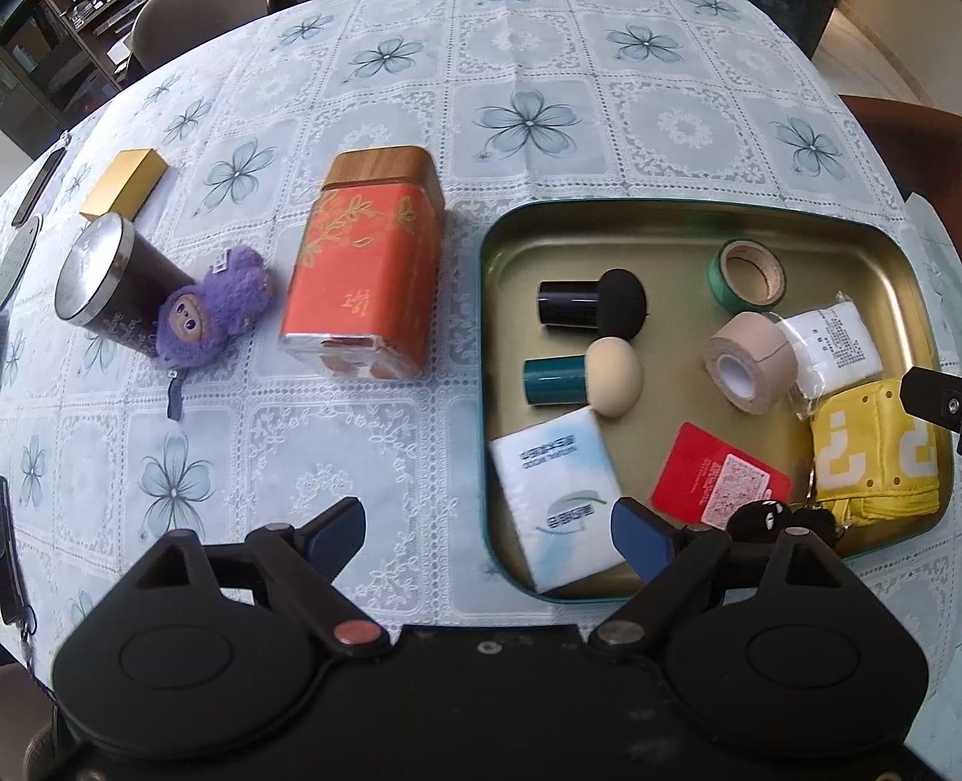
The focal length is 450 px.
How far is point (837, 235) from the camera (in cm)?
22.5
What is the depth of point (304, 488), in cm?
23.8
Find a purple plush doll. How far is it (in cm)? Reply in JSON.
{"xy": [202, 315], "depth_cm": 24.0}
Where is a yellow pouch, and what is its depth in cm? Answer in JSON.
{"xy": [863, 416], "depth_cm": 16.6}
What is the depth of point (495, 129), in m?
0.29
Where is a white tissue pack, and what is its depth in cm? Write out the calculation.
Position in the image: (559, 483)
Opposite edges: (539, 424), (589, 574)
Size in the image = √((589 − 539)² + (574 − 424)²) = 158 px
Physical size ≈ 7.2 cm
Depth = focal length × physical size ÷ size in the image = 450 × 7.2 ÷ 158 = 20.5 cm
